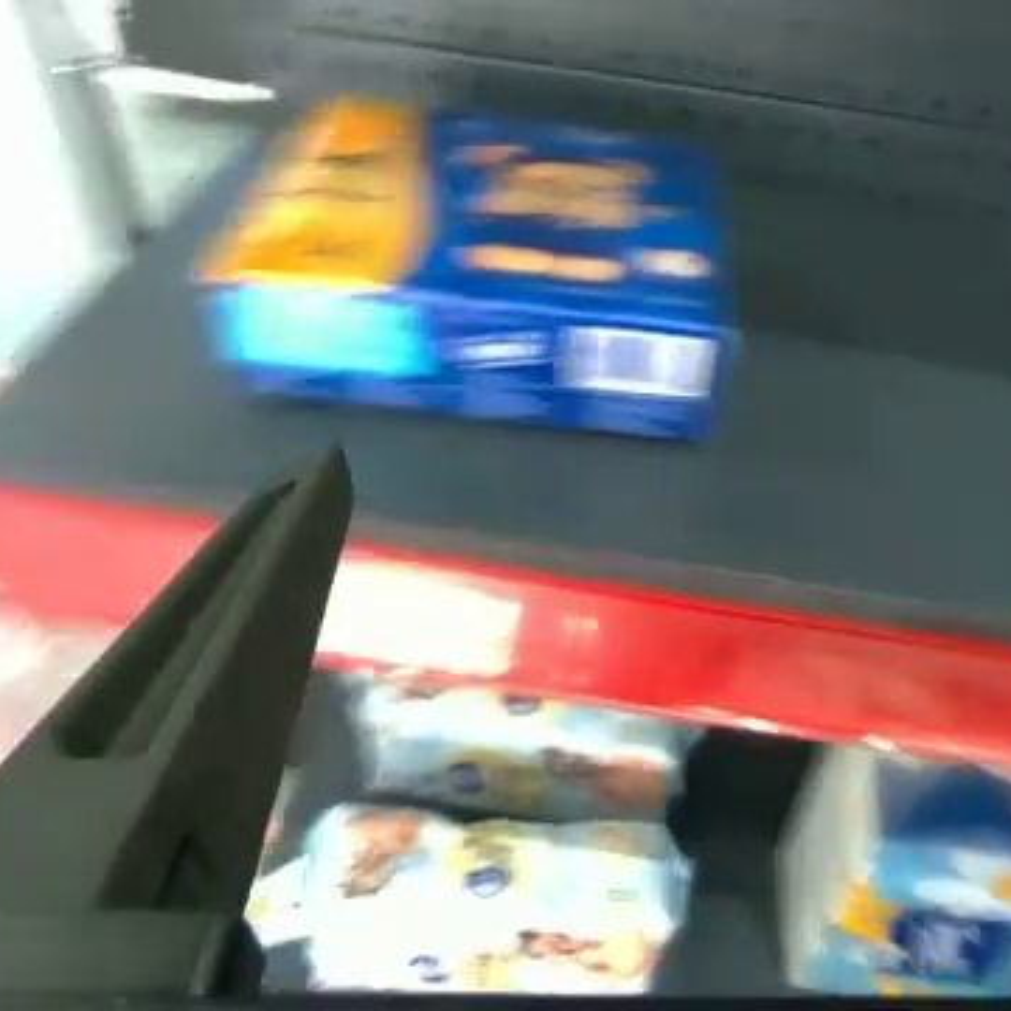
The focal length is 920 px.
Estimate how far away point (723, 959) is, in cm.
59.7
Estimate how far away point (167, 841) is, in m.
0.075
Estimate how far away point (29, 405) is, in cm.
30.3
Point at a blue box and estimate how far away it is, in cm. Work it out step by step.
Location: (464, 268)
Endpoints: (225, 235), (727, 296)
Span in the image = sqrt((727 - 225)^2 + (296 - 235)^2) = 506 px
Physical span: about 16.2 cm
Depth = focal length * physical span / span in the image = 920 * 16.2 / 506 = 29.5 cm
